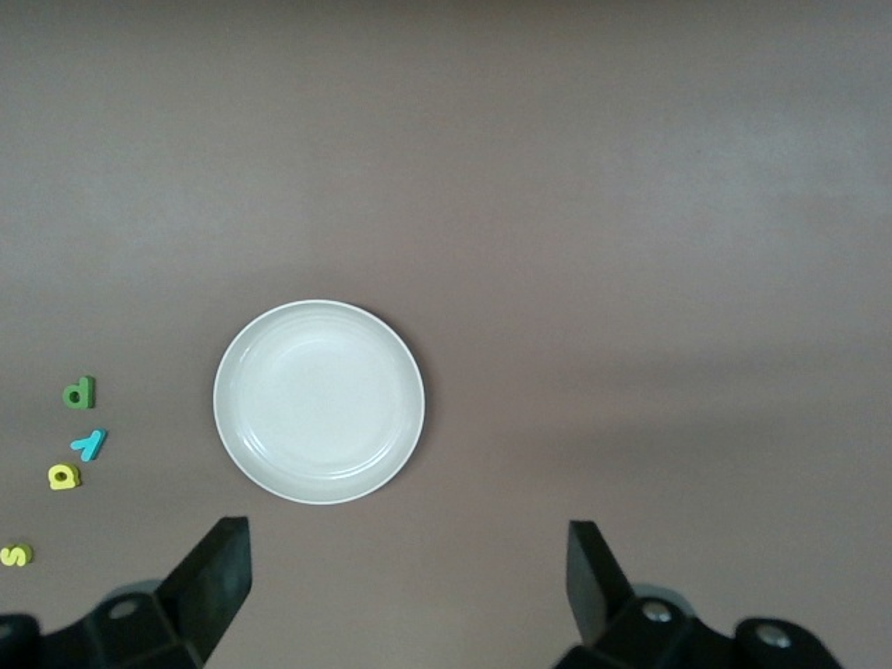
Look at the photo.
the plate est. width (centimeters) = 19.8
